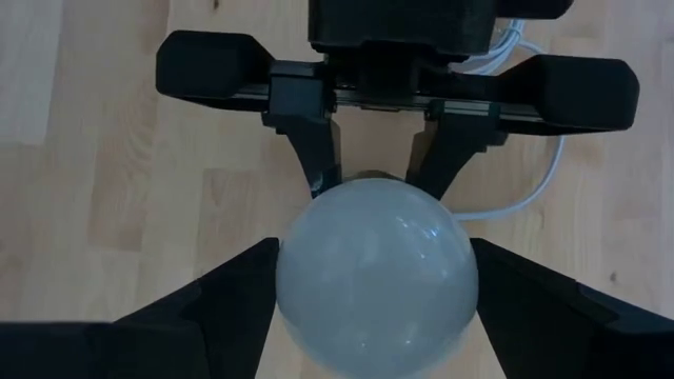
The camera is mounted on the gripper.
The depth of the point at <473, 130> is 13 centimeters.
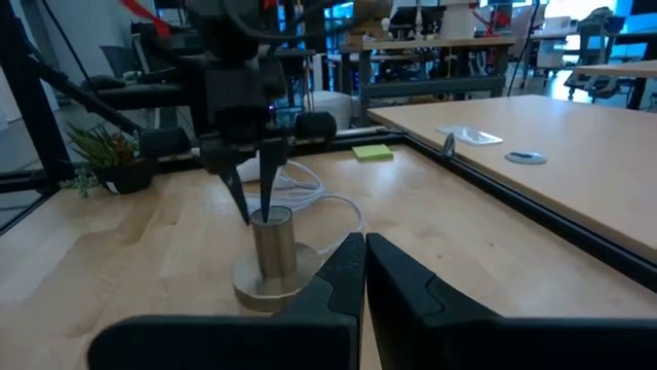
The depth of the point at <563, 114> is 102 centimeters.
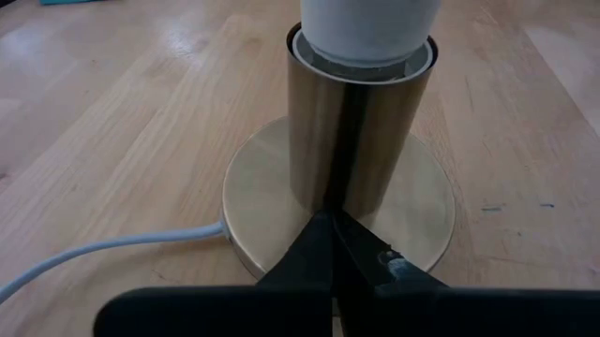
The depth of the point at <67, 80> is 22 centimeters.
